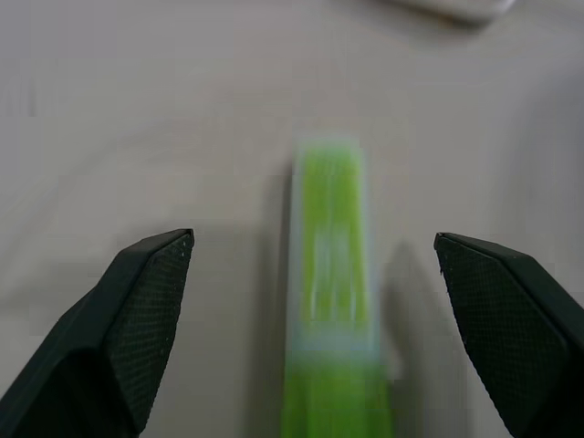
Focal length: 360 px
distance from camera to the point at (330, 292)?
About 9.4 centimetres
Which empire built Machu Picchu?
The Inca Empire built Machu Picchu.
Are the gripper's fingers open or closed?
The gripper's fingers are open.
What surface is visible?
It's a plain, pale greyish surface.
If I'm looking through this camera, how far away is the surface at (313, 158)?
About 11.7 centimetres
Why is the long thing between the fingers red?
It's not red; it's green.
